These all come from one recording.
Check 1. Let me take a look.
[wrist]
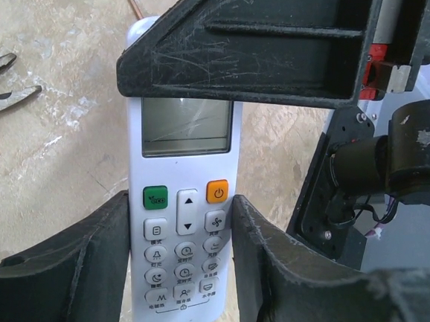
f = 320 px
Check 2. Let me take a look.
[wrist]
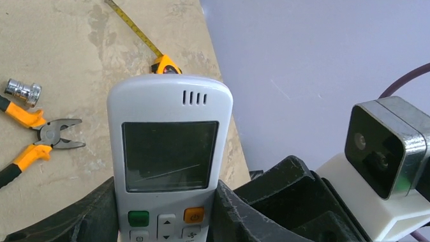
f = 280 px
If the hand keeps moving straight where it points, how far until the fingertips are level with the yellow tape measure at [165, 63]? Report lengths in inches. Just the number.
11.3

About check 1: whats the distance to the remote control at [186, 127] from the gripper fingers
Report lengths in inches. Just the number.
1.5

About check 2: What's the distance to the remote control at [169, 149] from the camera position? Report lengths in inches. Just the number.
4.3

